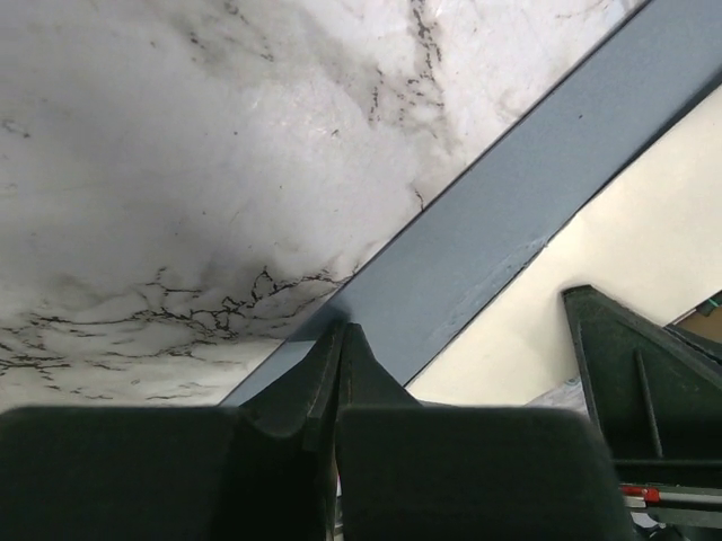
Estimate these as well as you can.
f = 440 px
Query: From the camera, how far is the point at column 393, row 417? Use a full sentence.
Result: The point at column 393, row 417 appears at a camera distance of 3.4 centimeters.
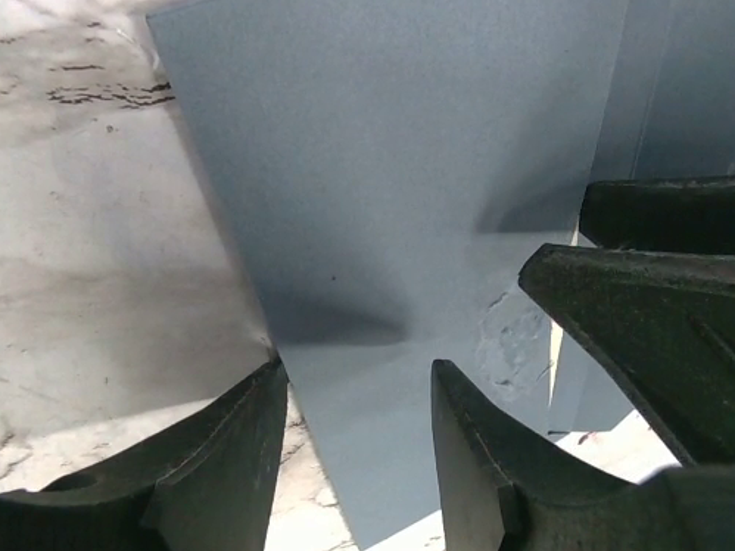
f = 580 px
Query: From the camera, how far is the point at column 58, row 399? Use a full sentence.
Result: The point at column 58, row 399 appears at a camera distance of 12.5 centimeters.
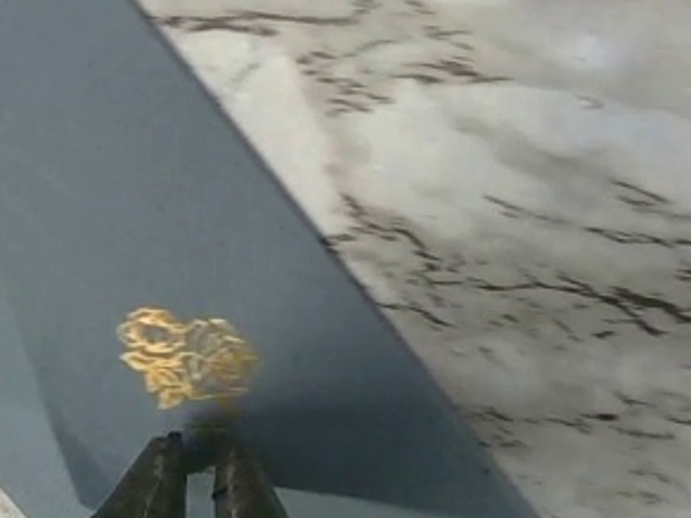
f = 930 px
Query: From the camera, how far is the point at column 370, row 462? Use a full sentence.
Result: The point at column 370, row 462 appears at a camera distance of 15.1 centimeters.
